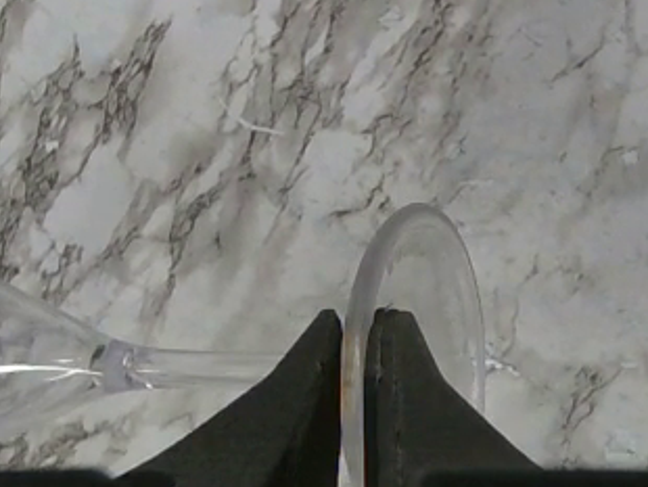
Let me know the depth of pixel <548, 184>. (Unit: centimeters)

About 33.1 cm.

distance camera pixel <306, 7>
(Unit: centimeters)

About 38.0 cm.

camera-to-pixel <155, 170> minus camera-to-pixel <467, 172>? (Unit: centimeters)

About 6.4 cm.

Distance of pixel <264, 76> from the lens? (Unit: centimeters)

About 38.8 cm.

Depth estimate for pixel <220, 237>, please. (Unit: centimeters)

About 39.3 cm.

How far from the camera would you say pixel <103, 320> is? (Unit: centimeters)

About 41.8 cm.

